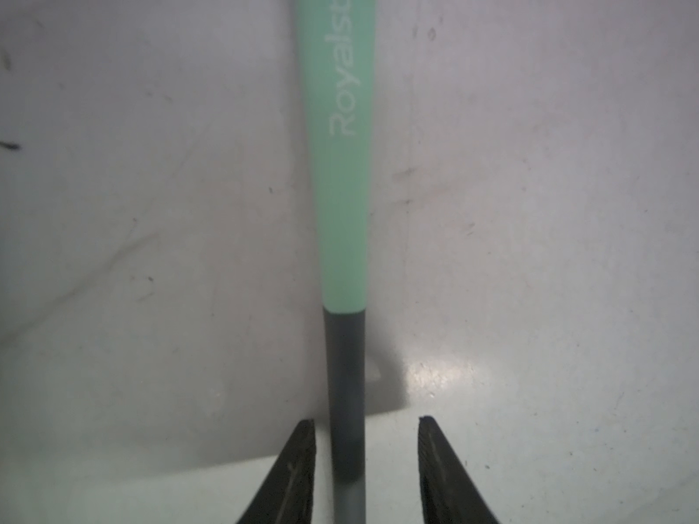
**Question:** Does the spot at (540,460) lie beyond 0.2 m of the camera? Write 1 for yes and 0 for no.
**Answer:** 0

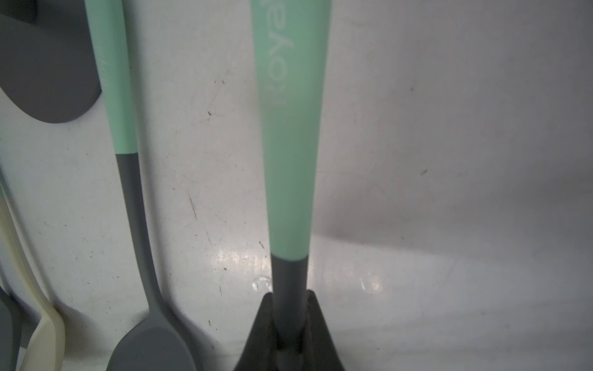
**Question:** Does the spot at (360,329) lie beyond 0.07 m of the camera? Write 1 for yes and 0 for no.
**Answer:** 1

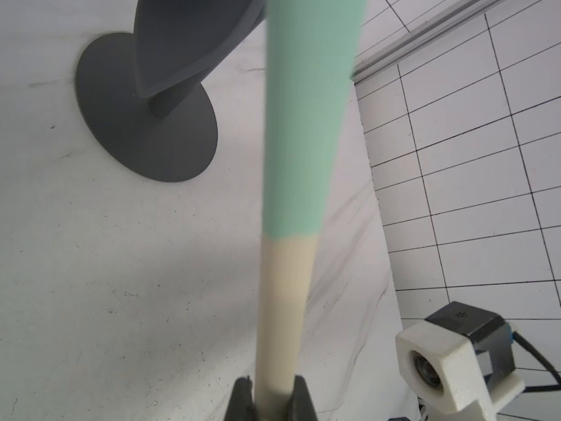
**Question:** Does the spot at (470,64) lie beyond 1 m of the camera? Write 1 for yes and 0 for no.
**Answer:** 0

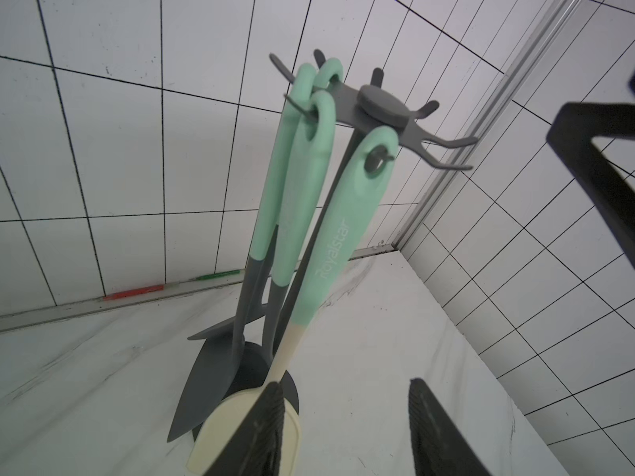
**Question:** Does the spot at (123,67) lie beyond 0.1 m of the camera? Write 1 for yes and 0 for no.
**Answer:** 1

